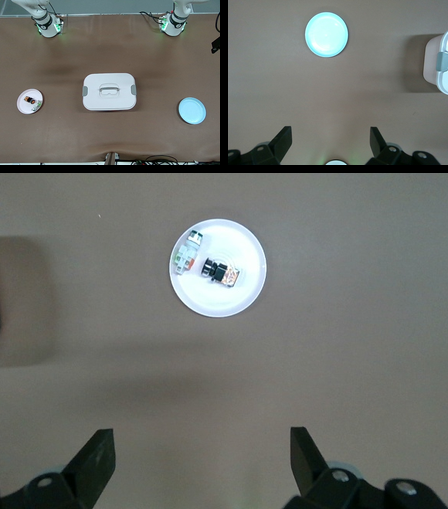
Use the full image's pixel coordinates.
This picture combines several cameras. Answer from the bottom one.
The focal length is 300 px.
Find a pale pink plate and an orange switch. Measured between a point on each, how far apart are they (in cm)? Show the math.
Pale pink plate: at (239, 296), depth ≈ 58.9 cm
Orange switch: at (220, 271), depth ≈ 55.9 cm
Offset in the image plane ≈ 5.8 cm
Depth offset = 58.9 − 55.9 = 3.0 cm
Distance = √(offset in the image plane² + depth offset²) = √(5.8² + 3.0²) = 6.5 cm
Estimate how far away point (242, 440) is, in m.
0.621
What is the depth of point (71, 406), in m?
0.612
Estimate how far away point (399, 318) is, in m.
0.595
